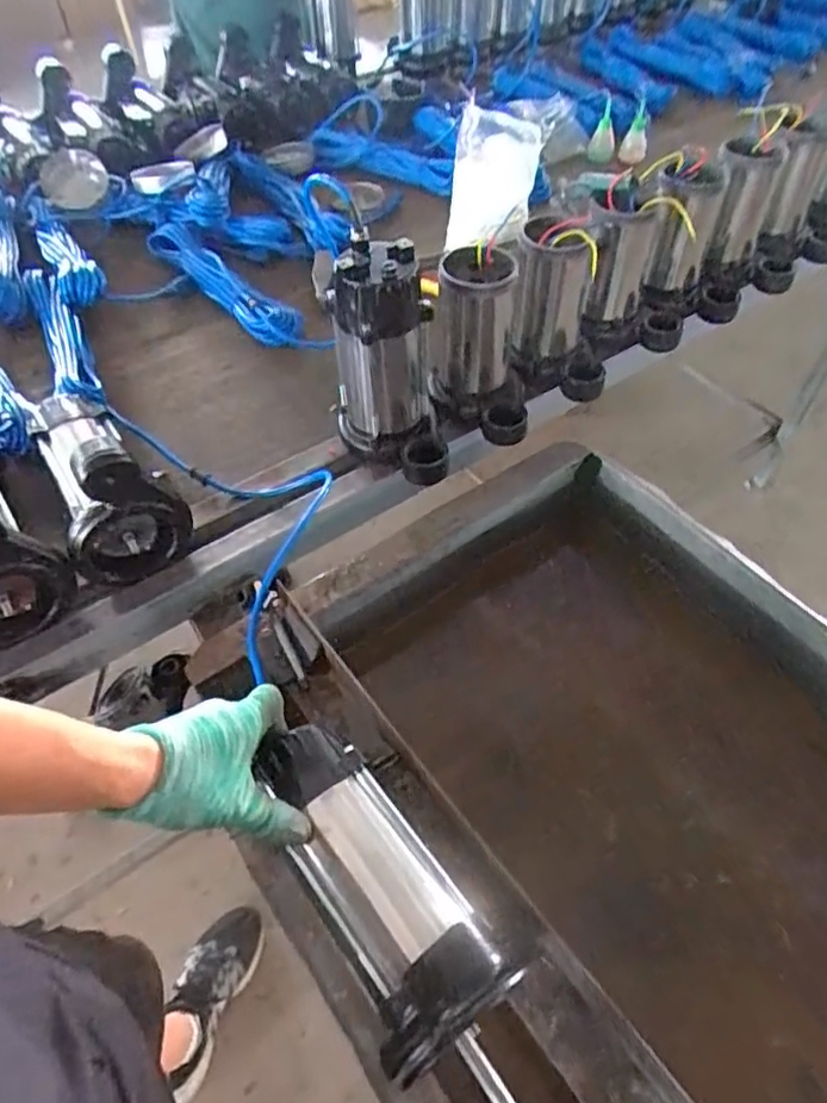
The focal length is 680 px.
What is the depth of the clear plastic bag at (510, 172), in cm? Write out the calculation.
Edge pixels: (515, 101), (497, 243)
True span ≈ 22.7 cm
Apparent span = sqrt((515 - 497)^2 + (243 - 101)^2) = 143 px
Distance = focal length * true span / apparent span = 680 * 22.7 / 143 = 107.9 cm
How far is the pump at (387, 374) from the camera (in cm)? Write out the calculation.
Edge pixels: (385, 241), (410, 482)
True span ≈ 27.2 cm
Apparent span = sqrt((410 - 385)^2 + (482 - 241)^2) = 242 px
Distance = focal length * true span / apparent span = 680 * 27.2 / 242 = 76.4 cm
